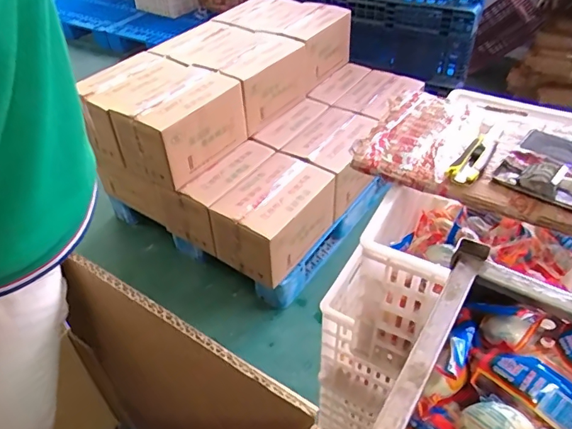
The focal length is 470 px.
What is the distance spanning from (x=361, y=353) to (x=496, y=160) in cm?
35.8

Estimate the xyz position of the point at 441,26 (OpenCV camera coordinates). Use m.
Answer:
(0.716, -0.870, 2.185)

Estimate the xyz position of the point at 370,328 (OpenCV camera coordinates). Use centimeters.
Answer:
(12.5, 17.0, 70.4)

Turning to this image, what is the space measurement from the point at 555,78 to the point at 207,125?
5.132ft

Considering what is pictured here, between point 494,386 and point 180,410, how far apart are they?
0.833 feet

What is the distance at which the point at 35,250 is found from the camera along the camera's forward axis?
10.14 inches

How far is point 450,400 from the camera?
1.348ft

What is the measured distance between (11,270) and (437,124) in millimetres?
643

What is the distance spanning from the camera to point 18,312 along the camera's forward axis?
0.27m

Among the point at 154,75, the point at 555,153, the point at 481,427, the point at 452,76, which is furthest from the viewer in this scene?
the point at 452,76

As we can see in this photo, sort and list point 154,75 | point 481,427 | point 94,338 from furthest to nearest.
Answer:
point 154,75 > point 94,338 > point 481,427

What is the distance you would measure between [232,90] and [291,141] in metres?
0.31

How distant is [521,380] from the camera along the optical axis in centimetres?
37.2

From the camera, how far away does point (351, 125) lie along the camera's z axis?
1.88 m

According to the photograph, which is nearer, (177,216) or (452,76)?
(177,216)

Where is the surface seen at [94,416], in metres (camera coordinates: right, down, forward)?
(-0.223, 0.236, 0.540)

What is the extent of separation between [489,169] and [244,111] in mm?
1231

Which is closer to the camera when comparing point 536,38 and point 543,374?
point 543,374

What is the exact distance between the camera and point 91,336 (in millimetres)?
395

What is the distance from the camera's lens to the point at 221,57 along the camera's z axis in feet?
6.21

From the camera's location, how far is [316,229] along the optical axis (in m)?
1.67

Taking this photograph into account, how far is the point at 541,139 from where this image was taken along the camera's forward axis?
2.175 ft

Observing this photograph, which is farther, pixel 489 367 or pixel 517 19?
pixel 517 19
